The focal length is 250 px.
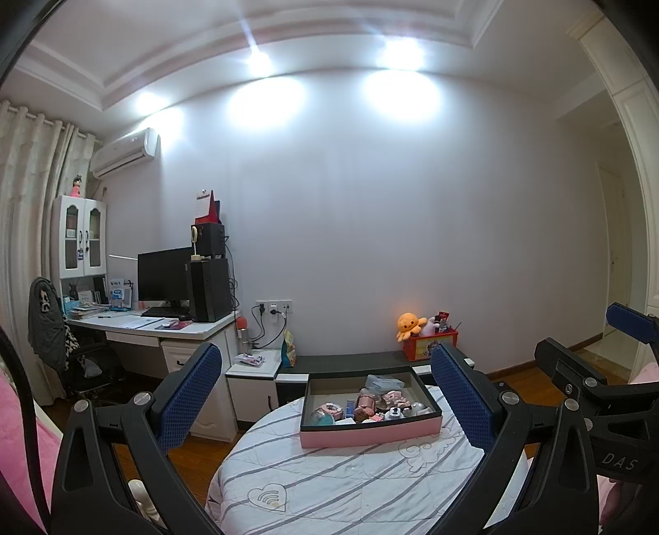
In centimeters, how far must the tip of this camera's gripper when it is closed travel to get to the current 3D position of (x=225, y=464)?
41.2

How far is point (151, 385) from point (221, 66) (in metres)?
2.658

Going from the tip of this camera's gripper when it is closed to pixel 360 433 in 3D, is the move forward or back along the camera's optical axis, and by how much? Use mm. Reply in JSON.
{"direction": "forward", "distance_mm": 261}

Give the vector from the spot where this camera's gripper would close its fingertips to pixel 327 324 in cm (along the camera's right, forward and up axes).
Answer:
(2.8, 147.4, -30.5)

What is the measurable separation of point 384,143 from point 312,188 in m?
0.592

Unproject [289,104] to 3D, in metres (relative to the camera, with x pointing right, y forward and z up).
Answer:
(-0.246, 1.560, 1.219)

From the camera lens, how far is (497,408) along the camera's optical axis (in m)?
0.061

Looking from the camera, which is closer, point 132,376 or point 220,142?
point 220,142

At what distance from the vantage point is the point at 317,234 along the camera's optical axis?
1.581 metres

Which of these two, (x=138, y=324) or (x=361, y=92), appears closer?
(x=138, y=324)

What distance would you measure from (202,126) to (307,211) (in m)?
1.137

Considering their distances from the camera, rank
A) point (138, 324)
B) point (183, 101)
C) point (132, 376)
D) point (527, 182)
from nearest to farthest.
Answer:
1. point (138, 324)
2. point (527, 182)
3. point (183, 101)
4. point (132, 376)

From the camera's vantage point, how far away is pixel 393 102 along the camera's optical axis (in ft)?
4.994

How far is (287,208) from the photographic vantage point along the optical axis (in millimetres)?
1585

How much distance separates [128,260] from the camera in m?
1.682

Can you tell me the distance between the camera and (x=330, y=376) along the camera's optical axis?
615 mm

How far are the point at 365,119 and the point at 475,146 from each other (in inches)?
34.19

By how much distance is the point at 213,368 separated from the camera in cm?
10.2

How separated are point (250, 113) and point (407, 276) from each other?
1.624m

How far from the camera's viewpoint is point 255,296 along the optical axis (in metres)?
1.617

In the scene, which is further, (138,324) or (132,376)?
(132,376)

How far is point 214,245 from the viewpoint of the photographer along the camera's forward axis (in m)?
1.393

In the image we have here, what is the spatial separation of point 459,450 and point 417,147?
1.738m

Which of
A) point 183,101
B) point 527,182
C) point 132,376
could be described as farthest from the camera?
point 132,376

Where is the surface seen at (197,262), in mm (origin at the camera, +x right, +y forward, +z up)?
(-704, 1294, 47)

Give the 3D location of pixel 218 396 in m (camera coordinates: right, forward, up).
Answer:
(-0.561, 1.152, -0.669)

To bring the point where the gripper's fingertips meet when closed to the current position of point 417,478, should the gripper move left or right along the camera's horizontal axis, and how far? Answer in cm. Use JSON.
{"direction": "right", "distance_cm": 15.0}
